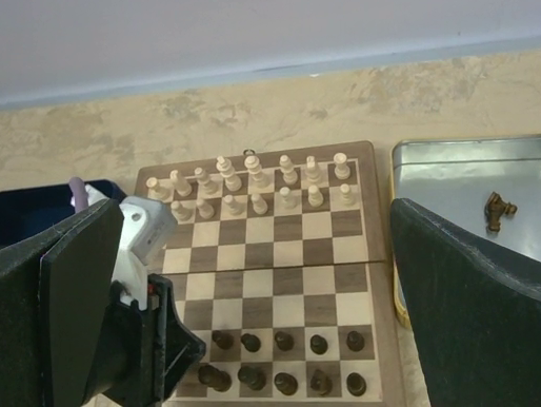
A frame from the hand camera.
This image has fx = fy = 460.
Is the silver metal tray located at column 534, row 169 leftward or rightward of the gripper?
right
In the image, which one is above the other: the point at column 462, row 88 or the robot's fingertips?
the point at column 462, row 88
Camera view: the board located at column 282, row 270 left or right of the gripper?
right
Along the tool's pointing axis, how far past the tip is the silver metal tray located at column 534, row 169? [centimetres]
20.9 centimetres
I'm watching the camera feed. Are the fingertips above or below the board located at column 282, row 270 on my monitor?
above
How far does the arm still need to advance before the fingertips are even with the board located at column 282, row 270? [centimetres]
12.1 centimetres
